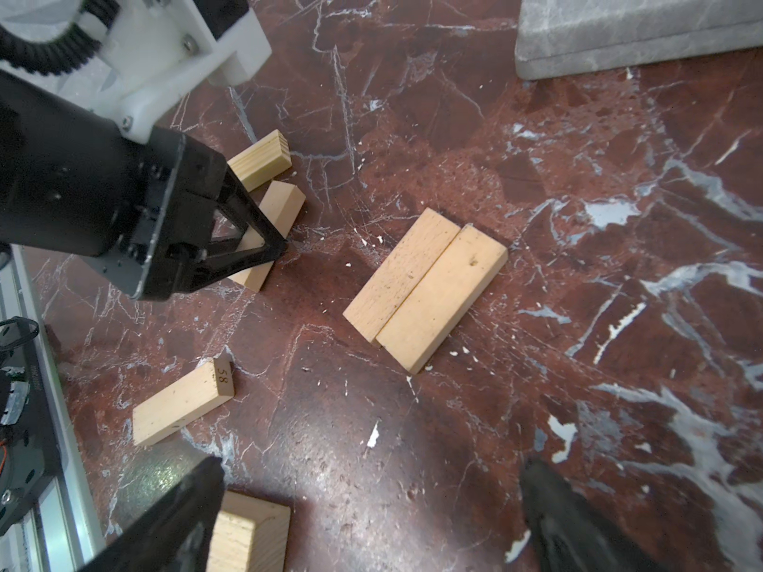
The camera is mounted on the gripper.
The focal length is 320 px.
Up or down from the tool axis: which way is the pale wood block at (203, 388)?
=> In the gripper frame, pointing straight at the pale wood block at (203, 388) requires the gripper to move down.
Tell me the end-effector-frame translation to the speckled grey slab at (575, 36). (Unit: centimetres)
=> It's 11.1 cm right, 12.1 cm up and 14.2 cm forward.
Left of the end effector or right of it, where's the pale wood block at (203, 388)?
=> Should be left.
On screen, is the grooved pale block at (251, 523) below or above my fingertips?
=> The grooved pale block at (251, 523) appears below the fingertips in the 2D image.
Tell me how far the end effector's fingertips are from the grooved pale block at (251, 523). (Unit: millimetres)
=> 94 mm, roughly.
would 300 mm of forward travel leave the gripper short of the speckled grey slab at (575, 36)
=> no
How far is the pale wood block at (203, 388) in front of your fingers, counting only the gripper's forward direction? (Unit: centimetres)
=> Estimated 9.8 cm.
